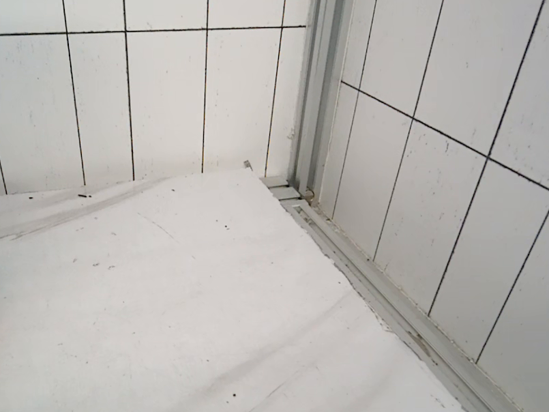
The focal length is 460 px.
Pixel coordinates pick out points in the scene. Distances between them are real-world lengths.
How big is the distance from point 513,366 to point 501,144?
13.4 centimetres

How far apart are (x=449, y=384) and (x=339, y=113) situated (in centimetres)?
24.8

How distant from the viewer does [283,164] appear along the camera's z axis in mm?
556

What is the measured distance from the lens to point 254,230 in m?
0.431

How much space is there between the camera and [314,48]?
19.03 inches

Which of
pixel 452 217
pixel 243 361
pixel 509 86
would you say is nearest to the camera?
pixel 243 361

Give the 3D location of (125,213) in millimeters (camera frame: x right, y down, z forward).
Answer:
(-145, 7, 424)

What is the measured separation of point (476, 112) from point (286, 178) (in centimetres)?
25.6

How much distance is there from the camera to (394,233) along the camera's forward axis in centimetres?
42.3

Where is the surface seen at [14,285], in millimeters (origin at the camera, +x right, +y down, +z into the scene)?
(-194, 54, 310)

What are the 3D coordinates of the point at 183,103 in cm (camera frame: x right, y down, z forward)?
(-9.7, -9.6, 47.6)

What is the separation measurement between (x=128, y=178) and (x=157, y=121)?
0.064 m

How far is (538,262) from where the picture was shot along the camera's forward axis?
0.303 meters

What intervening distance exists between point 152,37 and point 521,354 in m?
0.378

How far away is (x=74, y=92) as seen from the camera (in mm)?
422

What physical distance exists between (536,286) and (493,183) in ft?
0.219

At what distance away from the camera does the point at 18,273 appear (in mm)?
324

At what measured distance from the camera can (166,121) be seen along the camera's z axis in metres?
0.476

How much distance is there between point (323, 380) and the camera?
278 millimetres

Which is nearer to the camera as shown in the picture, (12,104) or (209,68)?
(12,104)

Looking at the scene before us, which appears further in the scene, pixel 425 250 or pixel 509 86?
pixel 425 250

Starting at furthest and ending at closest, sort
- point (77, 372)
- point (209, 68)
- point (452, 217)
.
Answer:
point (209, 68) → point (452, 217) → point (77, 372)

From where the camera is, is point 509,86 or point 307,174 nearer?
point 509,86
